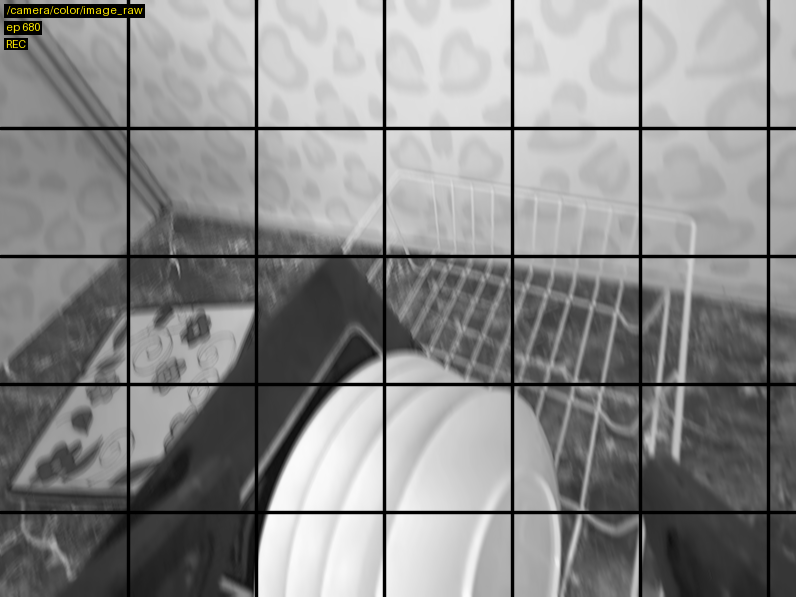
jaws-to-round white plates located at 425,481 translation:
0.7 cm to the left; 11.5 cm down; 8.1 cm forward
